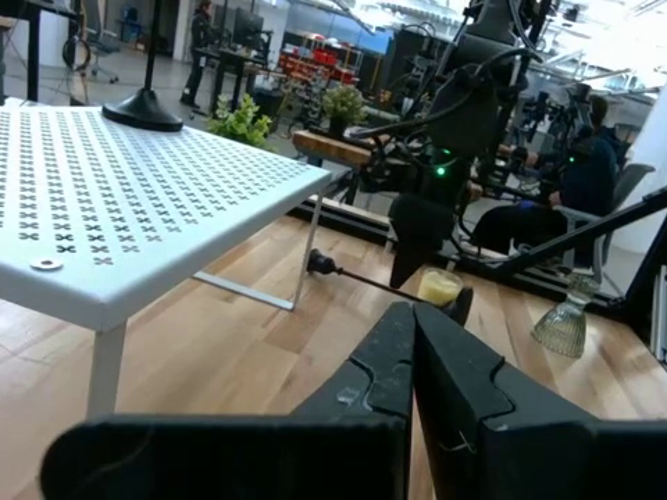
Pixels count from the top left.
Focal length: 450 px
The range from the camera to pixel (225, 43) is 3649 mm.
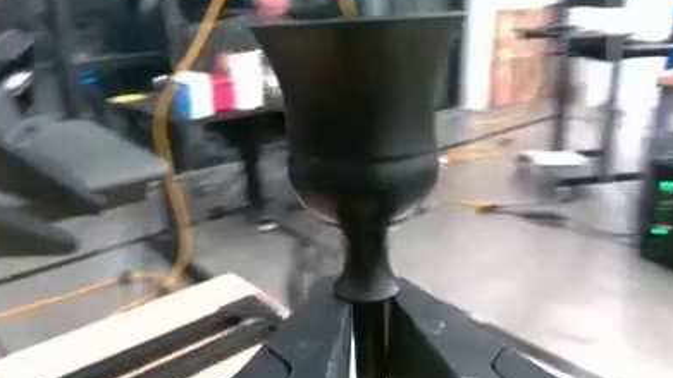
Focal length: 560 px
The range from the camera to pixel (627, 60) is 3341 mm.
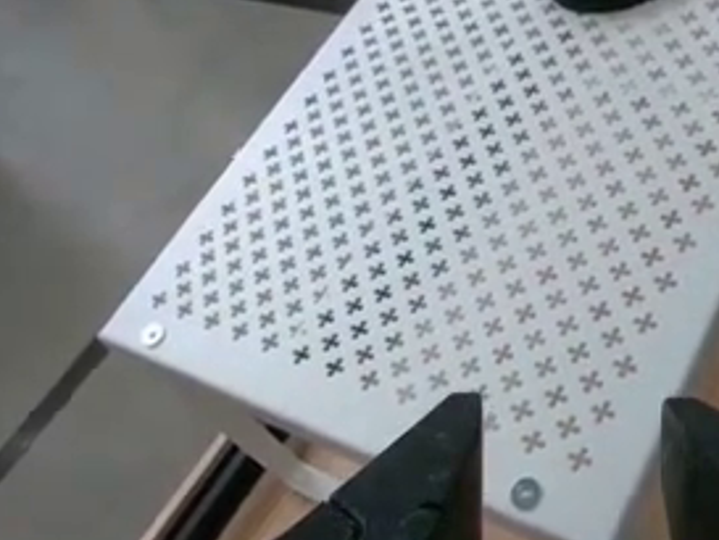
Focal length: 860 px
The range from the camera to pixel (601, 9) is 346 mm.
